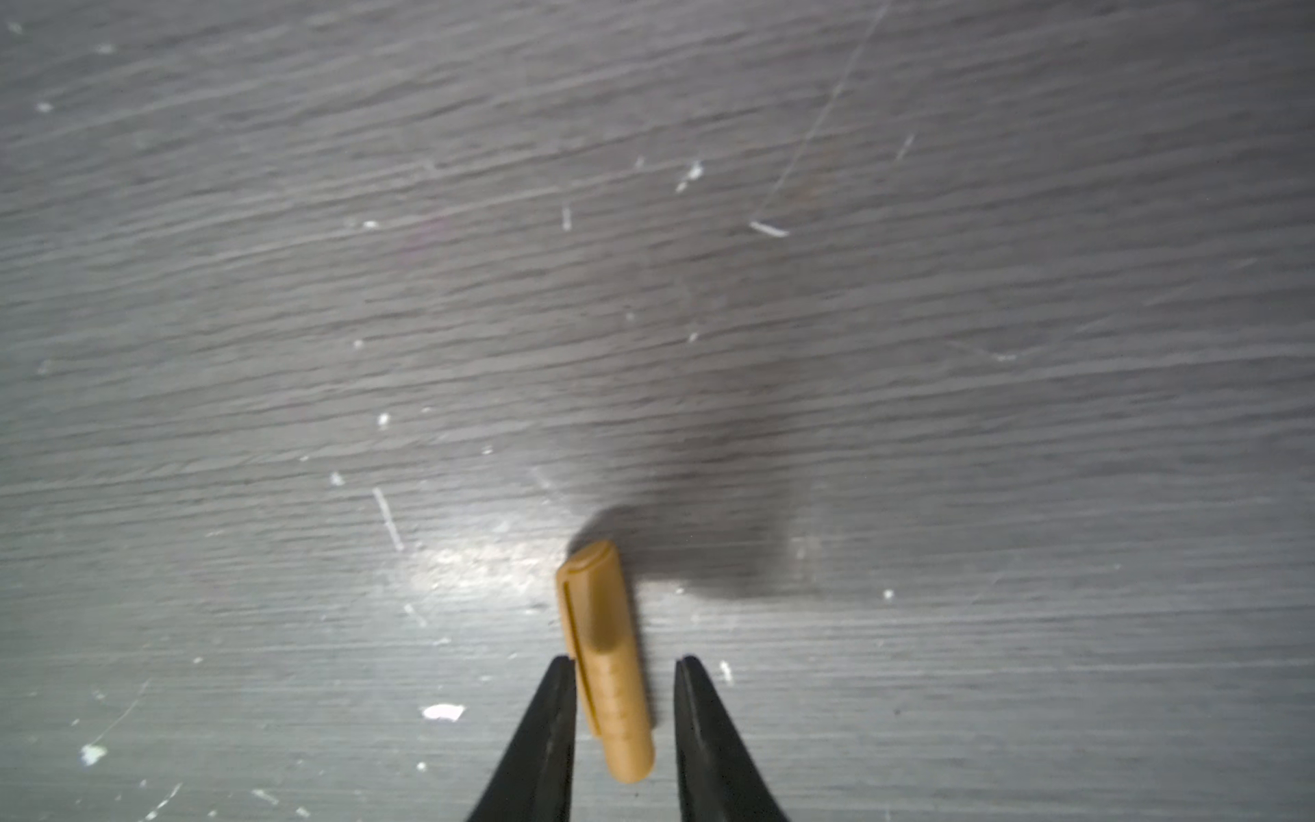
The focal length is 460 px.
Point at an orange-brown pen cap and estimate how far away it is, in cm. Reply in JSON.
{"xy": [591, 583], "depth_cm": 10.4}
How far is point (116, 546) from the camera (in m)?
0.133
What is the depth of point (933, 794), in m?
0.117
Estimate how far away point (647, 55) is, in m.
0.085
